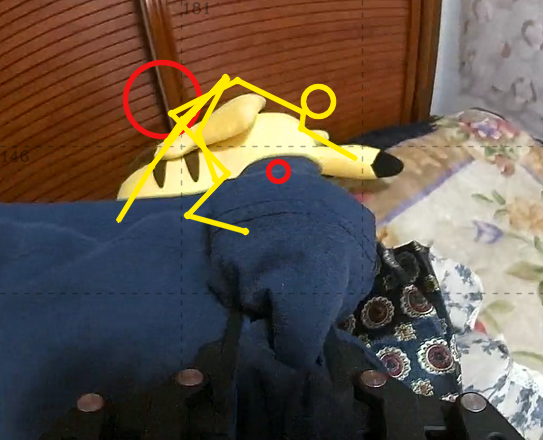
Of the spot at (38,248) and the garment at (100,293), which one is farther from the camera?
The spot at (38,248) is further.
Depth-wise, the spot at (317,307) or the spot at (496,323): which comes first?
The spot at (317,307), by the look of it.
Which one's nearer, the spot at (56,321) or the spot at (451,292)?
The spot at (56,321) is nearer.
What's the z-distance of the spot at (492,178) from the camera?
Its depth is about 716 millimeters.
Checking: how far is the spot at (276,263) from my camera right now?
Approximately 107 millimeters.
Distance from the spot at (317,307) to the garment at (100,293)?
I'd say 97 millimeters.
